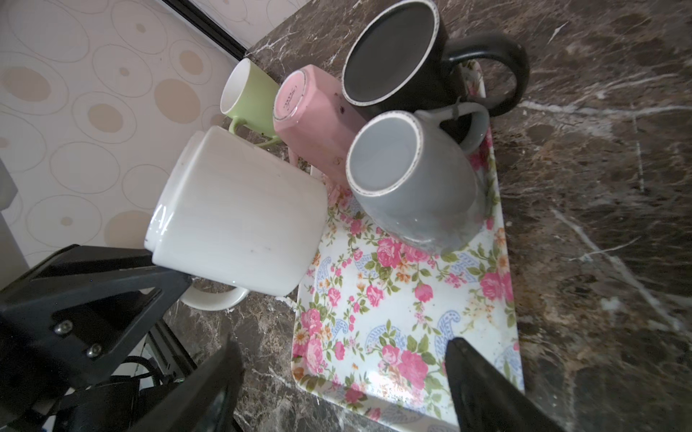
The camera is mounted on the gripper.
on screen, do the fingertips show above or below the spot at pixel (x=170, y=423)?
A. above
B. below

A

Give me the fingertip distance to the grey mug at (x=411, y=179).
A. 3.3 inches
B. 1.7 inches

A

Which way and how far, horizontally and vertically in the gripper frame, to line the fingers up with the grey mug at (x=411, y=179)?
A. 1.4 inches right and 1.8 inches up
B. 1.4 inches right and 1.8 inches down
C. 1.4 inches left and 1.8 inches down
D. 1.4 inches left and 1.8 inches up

A

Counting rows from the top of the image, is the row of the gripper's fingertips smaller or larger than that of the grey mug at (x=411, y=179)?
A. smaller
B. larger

B

